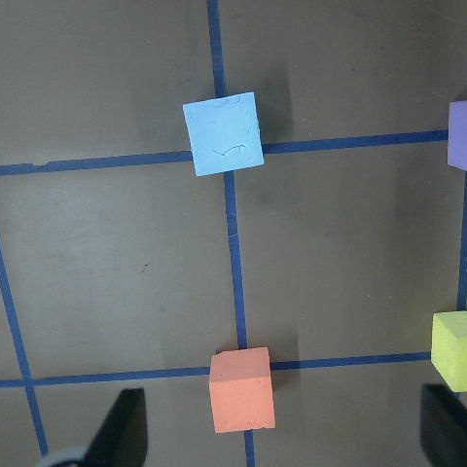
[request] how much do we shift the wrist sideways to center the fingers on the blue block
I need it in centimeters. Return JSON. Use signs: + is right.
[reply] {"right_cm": -3}
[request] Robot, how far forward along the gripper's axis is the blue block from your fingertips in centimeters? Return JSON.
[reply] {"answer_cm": 23}
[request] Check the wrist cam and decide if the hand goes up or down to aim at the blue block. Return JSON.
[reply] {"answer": "up"}
